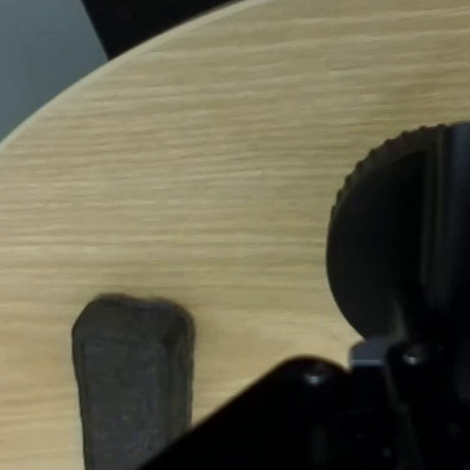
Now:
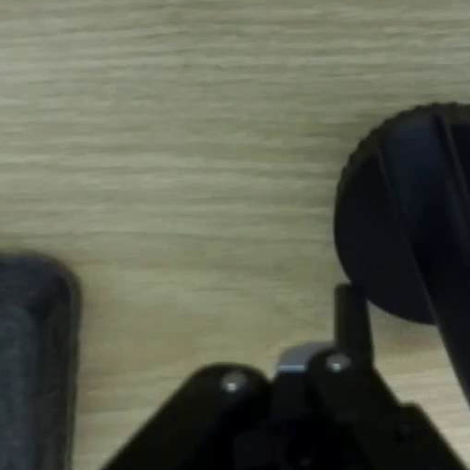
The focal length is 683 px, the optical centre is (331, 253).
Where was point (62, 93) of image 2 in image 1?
[180, 196]
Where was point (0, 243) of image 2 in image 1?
[140, 293]
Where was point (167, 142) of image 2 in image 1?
[251, 226]
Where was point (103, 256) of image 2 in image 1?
[209, 301]
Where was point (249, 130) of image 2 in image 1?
[306, 217]
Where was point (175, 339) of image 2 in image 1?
[260, 357]
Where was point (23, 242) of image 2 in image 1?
[155, 292]
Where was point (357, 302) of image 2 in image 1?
on the gripper
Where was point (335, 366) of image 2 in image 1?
on the gripper
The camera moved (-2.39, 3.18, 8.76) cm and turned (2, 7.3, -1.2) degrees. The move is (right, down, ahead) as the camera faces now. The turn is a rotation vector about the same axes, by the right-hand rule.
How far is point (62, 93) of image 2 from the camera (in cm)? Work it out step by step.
Match in image 1: (180, 196)
Lens distortion: small
Corrected for the turn = (180, 196) rotated by (-2, -7.3, 1.2) degrees = (87, 214)
Disparity in y = 214 − 93 = 121 px
Pixels from centre = 214 − 253 = -39 px
Depth = (focal length × move down − pixels from centre × move ahead) ÷ disparity = (683 × 3.18 − (-39) × 8.76) ÷ 121 = (2171.94 − (-341.64)) ÷ 121 = 2513.58 ÷ 121 = 20.8 cm
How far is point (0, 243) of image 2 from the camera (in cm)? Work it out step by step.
Match in image 1: (140, 293)
Lens distortion: small
Corrected for the turn = (140, 293) rotated by (-2, -7.3, 1.2) degrees = (40, 314)
Disparity in y = 314 − 243 = 71 px
Pixels from centre = 314 − 253 = 61 px
Depth = (focal length × move down − pixels from centre × move ahead) ÷ disparity = (683 × 3.18 − 61 × 8.76) ÷ 71 = (2171.94 − 534.36) ÷ 71 = 1637.58 ÷ 71 = 23.1 cm
